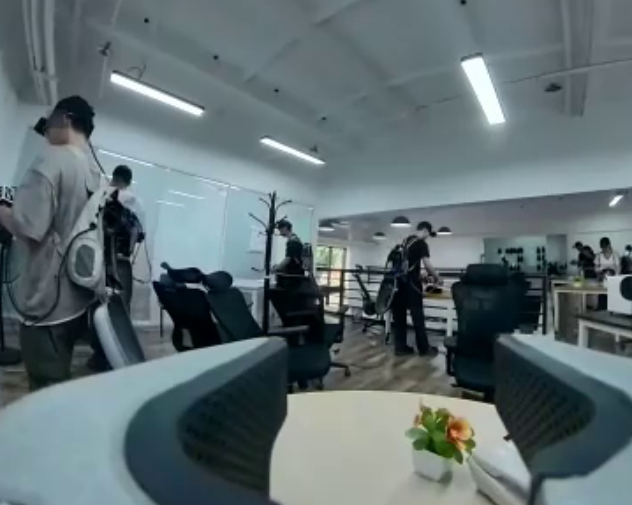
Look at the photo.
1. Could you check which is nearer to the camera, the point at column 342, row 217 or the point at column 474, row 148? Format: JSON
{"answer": "point at column 474, row 148"}
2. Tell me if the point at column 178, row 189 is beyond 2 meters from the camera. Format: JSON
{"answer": true}
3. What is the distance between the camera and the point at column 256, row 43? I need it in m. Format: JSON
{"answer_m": 2.84}
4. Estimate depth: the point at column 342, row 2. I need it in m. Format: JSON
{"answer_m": 2.01}
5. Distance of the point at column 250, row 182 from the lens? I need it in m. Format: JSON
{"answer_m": 5.00}
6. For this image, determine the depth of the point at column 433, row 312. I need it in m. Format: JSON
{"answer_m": 4.08}
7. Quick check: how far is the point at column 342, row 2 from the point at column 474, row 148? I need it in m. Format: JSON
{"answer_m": 2.99}
